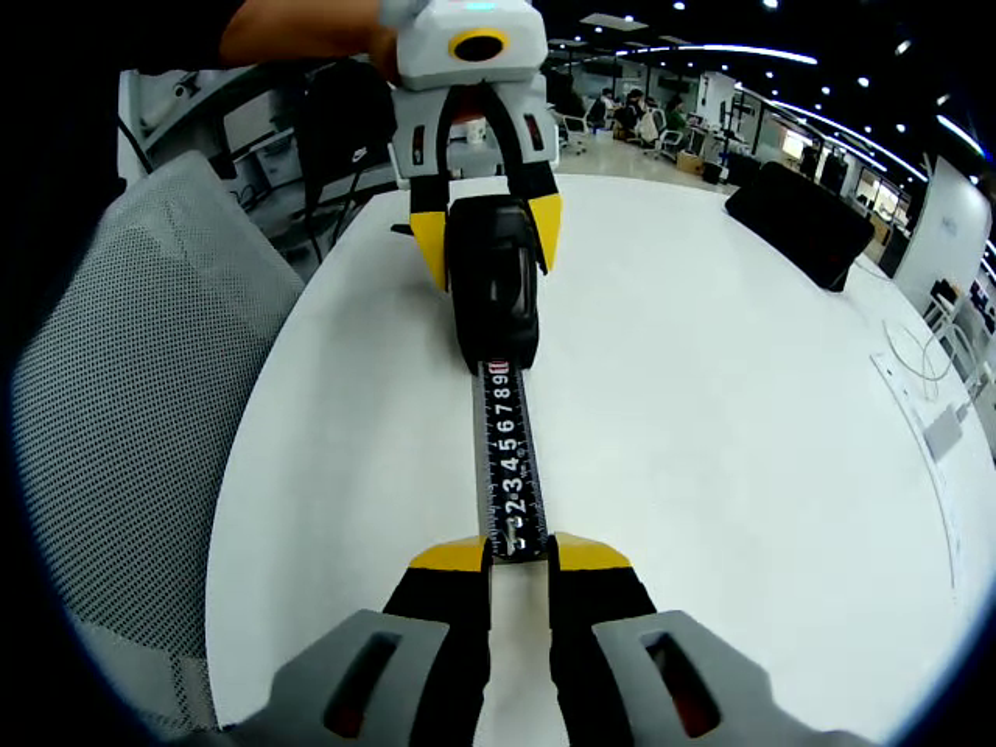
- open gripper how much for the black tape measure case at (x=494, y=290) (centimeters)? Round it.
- 4 cm
